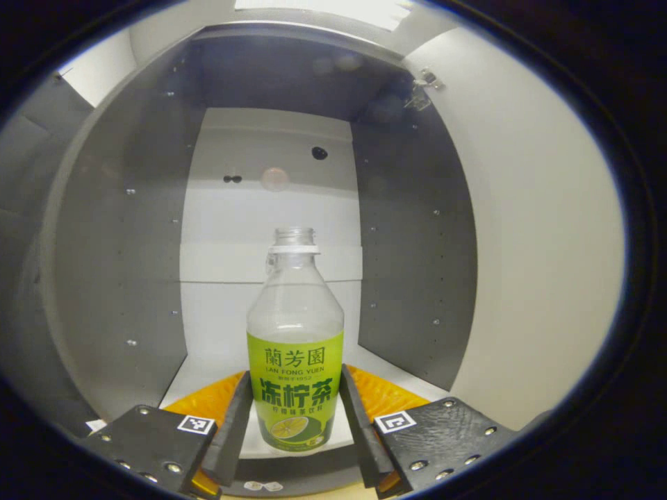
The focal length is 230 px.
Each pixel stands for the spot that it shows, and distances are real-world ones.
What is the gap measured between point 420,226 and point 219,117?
0.499m

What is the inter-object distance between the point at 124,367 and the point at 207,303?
231 millimetres

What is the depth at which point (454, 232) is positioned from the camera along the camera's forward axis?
0.823 feet

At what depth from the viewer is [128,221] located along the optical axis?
5.57 inches

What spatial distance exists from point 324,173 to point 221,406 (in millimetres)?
480

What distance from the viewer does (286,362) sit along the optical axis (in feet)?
0.302

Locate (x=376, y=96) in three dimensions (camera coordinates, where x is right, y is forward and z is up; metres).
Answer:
(0.118, 0.367, 0.375)

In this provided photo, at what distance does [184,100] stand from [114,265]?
1.015 ft

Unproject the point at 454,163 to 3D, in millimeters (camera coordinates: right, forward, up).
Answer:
(162, 234, 122)

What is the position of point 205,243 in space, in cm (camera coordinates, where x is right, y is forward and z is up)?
(-22.2, 33.9, 1.4)

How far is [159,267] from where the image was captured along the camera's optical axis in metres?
0.228

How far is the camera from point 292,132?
447 mm

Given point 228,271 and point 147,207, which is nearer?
point 147,207

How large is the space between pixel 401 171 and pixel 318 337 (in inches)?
13.36

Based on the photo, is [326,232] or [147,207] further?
[326,232]

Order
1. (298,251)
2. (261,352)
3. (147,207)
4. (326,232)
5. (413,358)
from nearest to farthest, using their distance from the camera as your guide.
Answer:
1. (261,352)
2. (298,251)
3. (147,207)
4. (413,358)
5. (326,232)

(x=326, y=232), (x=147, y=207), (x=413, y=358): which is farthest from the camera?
(x=326, y=232)

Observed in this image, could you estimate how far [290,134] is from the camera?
0.444 meters

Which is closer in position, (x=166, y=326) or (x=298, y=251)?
(x=298, y=251)

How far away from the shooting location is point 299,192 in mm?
429

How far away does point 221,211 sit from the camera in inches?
14.11

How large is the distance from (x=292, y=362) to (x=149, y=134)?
0.279 metres

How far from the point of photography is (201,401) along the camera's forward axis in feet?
0.233
